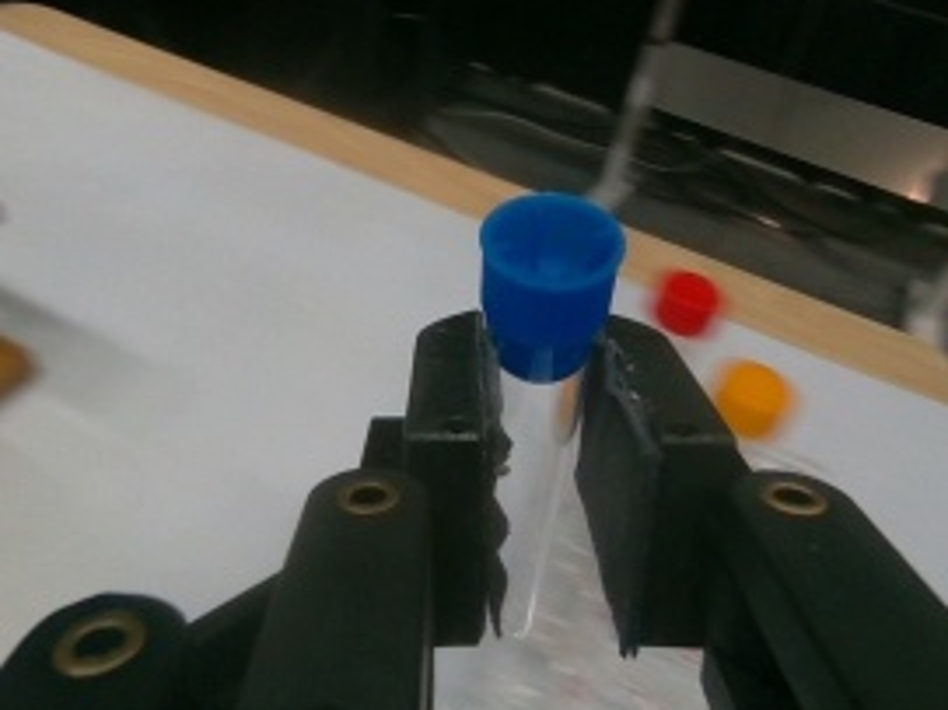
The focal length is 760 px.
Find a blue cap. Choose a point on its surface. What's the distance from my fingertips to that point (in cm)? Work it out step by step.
Where the fingertips would meet: pixel (520, 396), depth ≈ 11.2 cm
Blue cap: pixel (550, 239), depth ≈ 7.6 cm
Forward = object depth - fingertip depth = 7.6 - 11.2 = -3.6 cm
Right of the fingertips ≈ 0.0 cm
Down from the fingertips ≈ -1.8 cm
Straight-line distance = √(forward² + right² + down²) = √((-3.6)² + 0.0² + (-1.8)²) = 4.0 cm
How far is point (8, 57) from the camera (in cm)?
53.6
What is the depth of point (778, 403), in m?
0.20
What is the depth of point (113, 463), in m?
0.29
